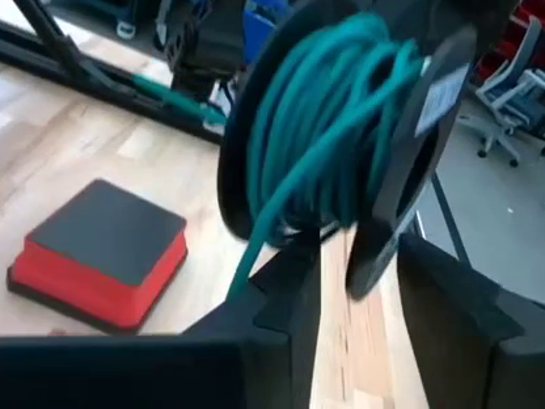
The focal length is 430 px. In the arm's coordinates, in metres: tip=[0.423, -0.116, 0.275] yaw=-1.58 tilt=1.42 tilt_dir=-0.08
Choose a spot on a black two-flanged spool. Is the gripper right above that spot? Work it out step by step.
Black two-flanged spool: at (405, 178)
Going straight down, the gripper lands: below the image
Gap right in the image ≈ -0.003 m
Gap up in the image ≈ -0.005 m, ignoring height (the point only appears above the landing spot because of the viewpoint)
Image right, in the arm's axes = (cos(yaw), sin(yaw)) = (cos(-1.58), sin(-1.58)) = (-0.009, -1.000)
Image up, in the arm's axes = (-sin(yaw), cos(yaw)) = (1.000, -0.009)
Move = gap right × image right + gap up × image up = -0.003 × (-0.009, -1.000) + (-0.005) × (1.000, -0.009) = (-0.005, 0.003) m
Goal = tip + move = (0.423, -0.116) + (-0.005, 0.003) = (0.418, -0.113) m
Length of the move = √((-0.005)² + 0.003²) = 0.006 m
Lined up (within 0.02 m)? 0.006 < 0.02, so yes
